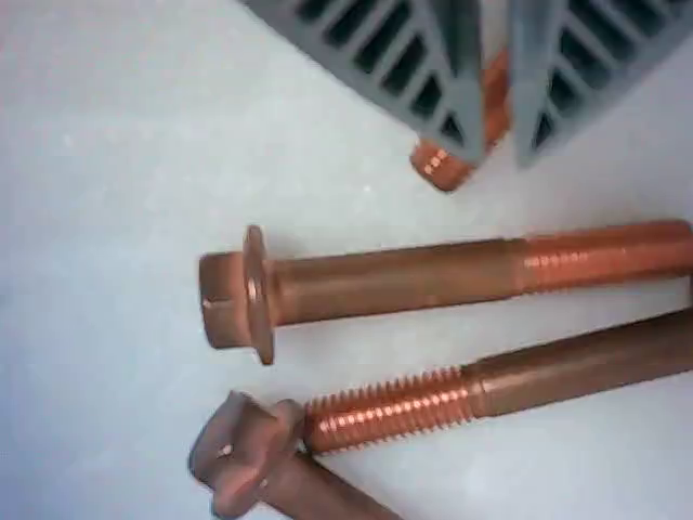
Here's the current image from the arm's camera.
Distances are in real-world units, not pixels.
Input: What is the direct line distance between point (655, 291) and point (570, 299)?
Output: It's about 1.1 in.
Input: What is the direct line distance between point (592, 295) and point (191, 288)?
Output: It's about 5.2 in.
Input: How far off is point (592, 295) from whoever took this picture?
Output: Close to 6.3 in.
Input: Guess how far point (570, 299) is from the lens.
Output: That's 6.3 in.
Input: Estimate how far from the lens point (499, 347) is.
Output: The camera is 6.2 in from point (499, 347).
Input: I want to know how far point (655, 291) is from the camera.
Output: Close to 6.3 in.
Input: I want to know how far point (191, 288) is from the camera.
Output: Estimated at 6.5 in.
